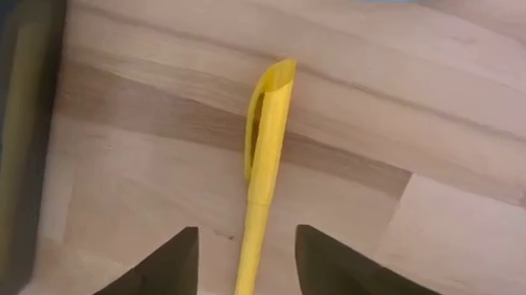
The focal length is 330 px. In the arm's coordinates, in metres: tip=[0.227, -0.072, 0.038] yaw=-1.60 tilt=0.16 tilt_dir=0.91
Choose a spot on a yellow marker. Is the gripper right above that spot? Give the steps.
Yellow marker: pixel (262, 191)
Spot straight below the gripper: (253, 197)
Offset right in the picture ≈ 0.004 m
Offset up in the picture ≈ 0.003 m
Picture right, in the arm's axes = (cos(yaw), sin(yaw)) = (cos(-1.60), sin(-1.60)) = (-0.029, -1.000)
Picture up, in the arm's axes = (-sin(yaw), cos(yaw)) = (1.000, -0.029)
Move = offset right × picture right + offset up × picture up = 0.004 × (-0.029, -1.000) + 0.003 × (1.000, -0.029) = (0.003, -0.004) m
Target = tip + move = (0.227, -0.072) + (0.003, -0.004) = (0.230, -0.076) m
Length of the move = √(0.003² + (-0.004)²) = 0.005 m
Lined up (within 0.02 m)? 0.005 < 0.02, so yes
